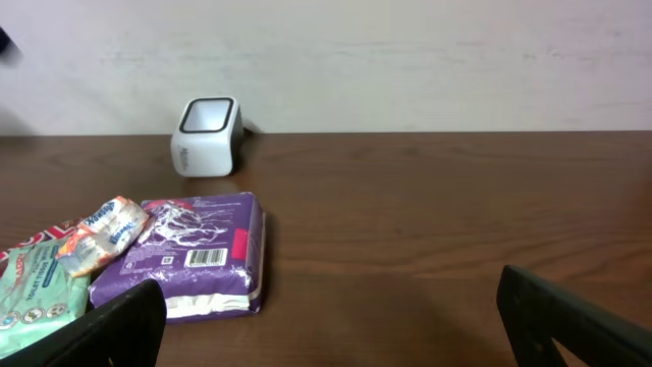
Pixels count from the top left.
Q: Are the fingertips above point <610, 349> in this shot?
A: yes
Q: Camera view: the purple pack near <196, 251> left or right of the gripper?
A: left
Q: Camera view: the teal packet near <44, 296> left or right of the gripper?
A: left
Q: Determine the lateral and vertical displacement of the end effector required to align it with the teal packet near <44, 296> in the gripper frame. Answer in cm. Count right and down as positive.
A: (-23, 13)
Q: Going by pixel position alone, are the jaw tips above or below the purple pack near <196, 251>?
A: below
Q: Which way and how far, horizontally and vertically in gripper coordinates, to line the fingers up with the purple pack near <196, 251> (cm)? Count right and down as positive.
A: (-11, 10)
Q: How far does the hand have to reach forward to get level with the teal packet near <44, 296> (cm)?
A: 13
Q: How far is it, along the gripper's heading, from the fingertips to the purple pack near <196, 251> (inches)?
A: 6
